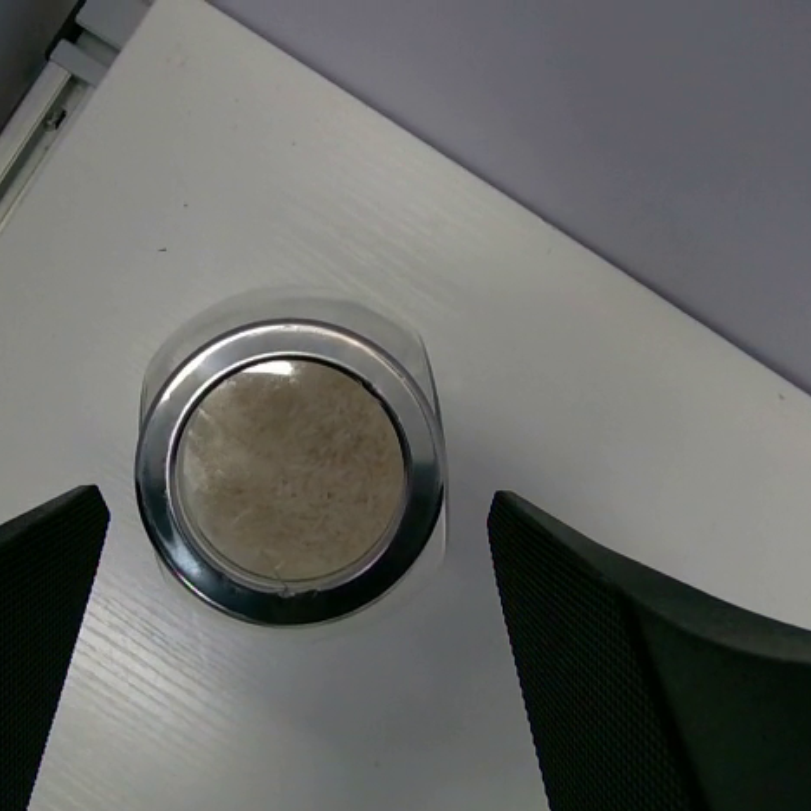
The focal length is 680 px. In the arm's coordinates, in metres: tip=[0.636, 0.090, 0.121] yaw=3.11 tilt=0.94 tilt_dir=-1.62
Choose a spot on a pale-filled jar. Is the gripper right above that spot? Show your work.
Pale-filled jar: at (286, 472)
Where the gripper would land: (293, 500)
Gap right in the image ≈ -0.001 m
Gap up in the image ≈ 0.006 m
Image right, in the arm's axes = (cos(yaw), sin(yaw)) = (cos(3.11), sin(3.11)) = (-1.000, 0.032)
Image up, in the arm's axes = (-sin(yaw), cos(yaw)) = (-0.032, -1.000)
Move = gap right × image right + gap up × image up = -0.001 × (-1.000, 0.032) + 0.006 × (-0.032, -1.000) = (0.001, -0.006) m
Goal = tip + move = (0.636, 0.090) + (0.001, -0.006) = (0.637, 0.084) m
Distance to move = √(0.001² + (-0.006)²) = 0.006 m
Lined up (within 0.02 m)? 0.006 < 0.02, so yes
